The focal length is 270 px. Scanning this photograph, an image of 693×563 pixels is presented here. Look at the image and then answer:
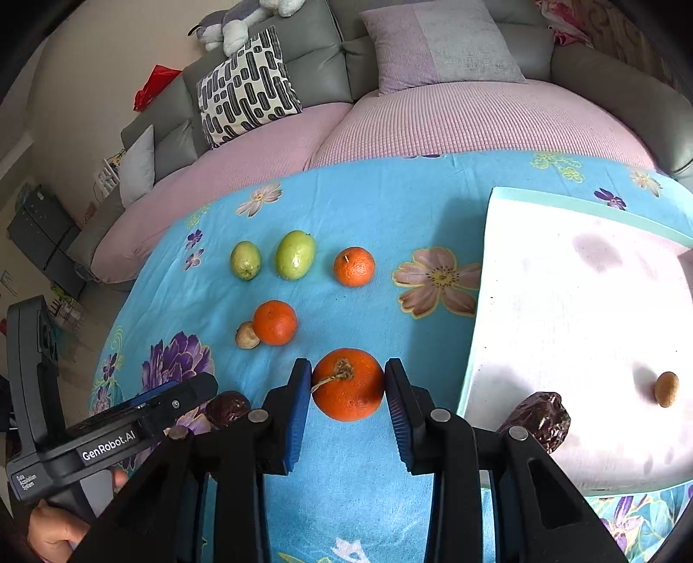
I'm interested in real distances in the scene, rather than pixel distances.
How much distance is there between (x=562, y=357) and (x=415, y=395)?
12.9 centimetres

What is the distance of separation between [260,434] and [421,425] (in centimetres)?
4.9

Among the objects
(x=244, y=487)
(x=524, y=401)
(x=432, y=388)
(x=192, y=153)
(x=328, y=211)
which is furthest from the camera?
(x=192, y=153)

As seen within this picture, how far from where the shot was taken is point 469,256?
207 mm

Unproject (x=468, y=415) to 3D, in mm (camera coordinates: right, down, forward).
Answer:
(76, 72, 140)

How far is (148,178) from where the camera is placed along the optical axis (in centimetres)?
100.8

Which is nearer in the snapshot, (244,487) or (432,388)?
(244,487)

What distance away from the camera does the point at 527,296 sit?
0.165 metres

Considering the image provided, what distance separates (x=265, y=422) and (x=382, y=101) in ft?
2.236

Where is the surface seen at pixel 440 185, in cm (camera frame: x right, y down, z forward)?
(10.7, -12.7, 26.5)

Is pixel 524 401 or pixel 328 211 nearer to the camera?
pixel 524 401

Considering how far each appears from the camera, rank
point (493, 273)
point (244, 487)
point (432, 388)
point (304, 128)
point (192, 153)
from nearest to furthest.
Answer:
point (244, 487)
point (432, 388)
point (493, 273)
point (304, 128)
point (192, 153)

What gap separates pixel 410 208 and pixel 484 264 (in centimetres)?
12.6

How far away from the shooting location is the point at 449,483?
0.156ft

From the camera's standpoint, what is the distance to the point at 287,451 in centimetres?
6.5

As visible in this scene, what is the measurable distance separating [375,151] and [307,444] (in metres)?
0.411

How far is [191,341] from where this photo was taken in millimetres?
262

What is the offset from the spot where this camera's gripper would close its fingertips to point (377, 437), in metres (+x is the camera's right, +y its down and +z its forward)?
(0.020, 0.053, 0.025)

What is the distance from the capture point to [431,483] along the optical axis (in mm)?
125

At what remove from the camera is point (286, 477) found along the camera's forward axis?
0.506ft

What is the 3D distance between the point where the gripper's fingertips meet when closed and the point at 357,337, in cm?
7.4

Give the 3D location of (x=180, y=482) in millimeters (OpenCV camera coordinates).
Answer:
(-41, 46, 45)

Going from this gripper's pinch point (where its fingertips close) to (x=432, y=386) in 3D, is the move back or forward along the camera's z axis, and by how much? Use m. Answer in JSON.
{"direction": "forward", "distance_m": 0.031}

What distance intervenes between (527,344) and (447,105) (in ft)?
1.547

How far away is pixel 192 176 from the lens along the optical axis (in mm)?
684

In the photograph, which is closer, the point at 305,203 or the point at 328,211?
the point at 328,211

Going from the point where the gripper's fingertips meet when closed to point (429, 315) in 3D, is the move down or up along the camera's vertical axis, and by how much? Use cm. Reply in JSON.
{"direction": "up", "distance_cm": 2.4}
